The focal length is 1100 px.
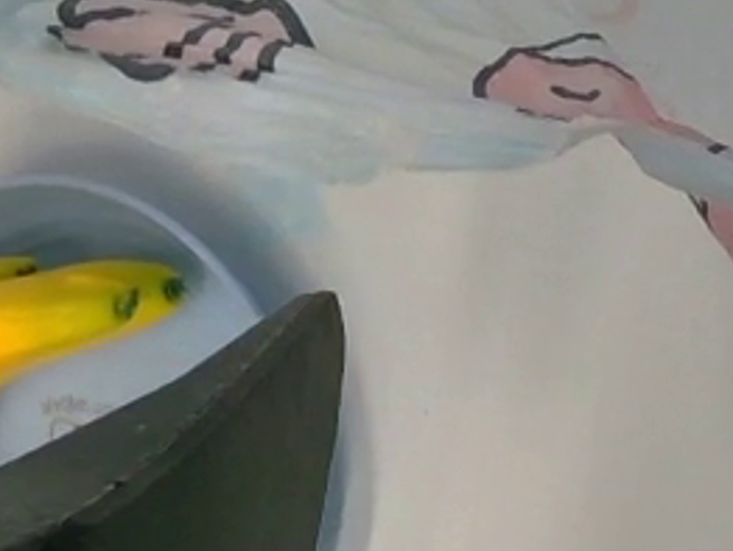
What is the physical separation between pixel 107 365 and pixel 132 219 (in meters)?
0.047

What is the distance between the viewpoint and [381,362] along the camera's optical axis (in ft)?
1.118

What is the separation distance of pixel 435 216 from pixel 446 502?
0.084 m

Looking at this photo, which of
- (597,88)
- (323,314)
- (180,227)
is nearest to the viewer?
(323,314)

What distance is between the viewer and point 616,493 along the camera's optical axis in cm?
30.8

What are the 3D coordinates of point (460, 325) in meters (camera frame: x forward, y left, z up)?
(0.329, -0.028, -0.014)

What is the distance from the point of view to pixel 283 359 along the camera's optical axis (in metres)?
0.123

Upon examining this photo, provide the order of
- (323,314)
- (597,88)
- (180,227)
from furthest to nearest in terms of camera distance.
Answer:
(180,227) > (597,88) > (323,314)

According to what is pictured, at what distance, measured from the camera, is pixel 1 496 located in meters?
0.089

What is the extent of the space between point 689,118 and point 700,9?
2.9 centimetres

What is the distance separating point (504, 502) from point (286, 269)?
0.322 feet

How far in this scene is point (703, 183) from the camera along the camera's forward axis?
0.282m

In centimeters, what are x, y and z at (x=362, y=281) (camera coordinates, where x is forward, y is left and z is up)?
(34.3, 0.1, -0.1)

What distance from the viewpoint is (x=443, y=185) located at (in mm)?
330

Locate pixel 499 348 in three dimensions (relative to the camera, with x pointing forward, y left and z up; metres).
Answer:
(0.323, -0.039, -0.020)

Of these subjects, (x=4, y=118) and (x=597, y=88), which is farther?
(x=4, y=118)

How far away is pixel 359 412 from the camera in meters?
0.344

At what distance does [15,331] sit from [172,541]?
0.848ft

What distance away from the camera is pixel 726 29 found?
0.276m

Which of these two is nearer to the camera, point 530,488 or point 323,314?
point 323,314

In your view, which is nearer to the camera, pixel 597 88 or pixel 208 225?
pixel 597 88

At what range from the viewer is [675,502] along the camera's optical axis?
0.300 meters

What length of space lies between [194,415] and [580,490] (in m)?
0.225
